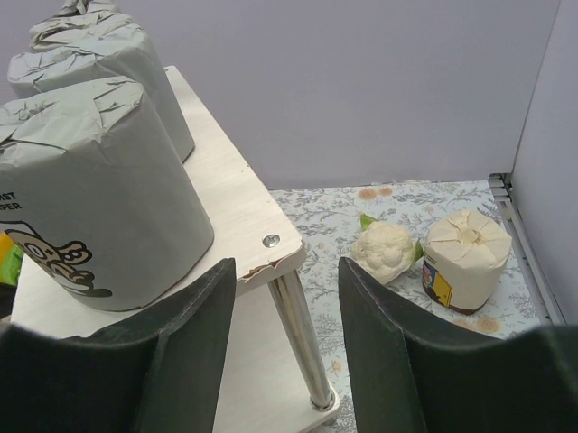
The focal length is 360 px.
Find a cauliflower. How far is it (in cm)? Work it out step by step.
Position in the image: (384, 250)
Endpoints: (364, 230), (406, 269)
Size in the image = sqrt((406 - 364)^2 + (269 - 230)^2) = 57 px
True size ≈ 9.3 cm
Depth = focal length * true size / size in the image = 360 * 9.3 / 57 = 58.7 cm
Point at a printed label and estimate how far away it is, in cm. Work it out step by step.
Position in the image: (436, 286)
Endpoints: (423, 272), (450, 299)
Size in the image = sqrt((450 - 423)^2 + (299 - 272)^2) = 38 px
True size ≈ 5.6 cm
Depth = focal length * true size / size in the image = 360 * 5.6 / 38 = 53.1 cm
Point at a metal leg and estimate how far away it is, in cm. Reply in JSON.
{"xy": [285, 289], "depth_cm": 25.9}
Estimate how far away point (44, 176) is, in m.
0.152
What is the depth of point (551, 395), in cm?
3.3
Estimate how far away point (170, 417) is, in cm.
7.2
